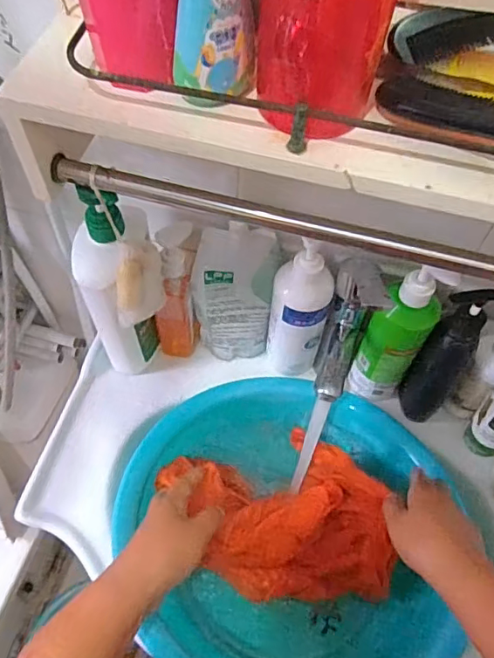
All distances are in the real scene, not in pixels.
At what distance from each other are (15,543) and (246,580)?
25.74 inches

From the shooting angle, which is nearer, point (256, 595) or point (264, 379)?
point (256, 595)

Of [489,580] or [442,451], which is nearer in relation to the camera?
[489,580]

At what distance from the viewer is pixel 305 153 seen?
1.135ft

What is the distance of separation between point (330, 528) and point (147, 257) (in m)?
0.36

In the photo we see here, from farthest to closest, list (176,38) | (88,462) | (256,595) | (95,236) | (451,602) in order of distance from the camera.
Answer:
(88,462) > (256,595) > (95,236) > (451,602) > (176,38)

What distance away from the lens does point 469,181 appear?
1.118ft

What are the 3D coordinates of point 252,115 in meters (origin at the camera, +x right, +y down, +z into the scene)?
(0.004, -0.149, 0.363)

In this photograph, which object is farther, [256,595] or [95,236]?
[256,595]

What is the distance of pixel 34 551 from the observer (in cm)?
102.6

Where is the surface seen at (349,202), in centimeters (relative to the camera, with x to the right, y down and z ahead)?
(10.8, -13.3, 54.5)

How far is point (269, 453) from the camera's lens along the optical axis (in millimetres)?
667

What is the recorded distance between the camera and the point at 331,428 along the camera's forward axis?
2.205 ft

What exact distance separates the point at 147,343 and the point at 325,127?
375mm

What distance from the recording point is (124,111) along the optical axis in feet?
1.19

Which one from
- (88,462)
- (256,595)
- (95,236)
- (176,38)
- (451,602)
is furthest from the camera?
(88,462)

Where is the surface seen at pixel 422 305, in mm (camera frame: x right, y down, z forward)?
(177, -24, 524)

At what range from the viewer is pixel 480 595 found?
40.0 centimetres

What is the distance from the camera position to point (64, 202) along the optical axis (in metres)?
0.63

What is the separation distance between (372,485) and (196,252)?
1.080 ft

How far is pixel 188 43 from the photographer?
1.078 feet

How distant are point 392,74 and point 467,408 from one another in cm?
41.3

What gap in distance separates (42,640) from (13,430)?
59.7cm
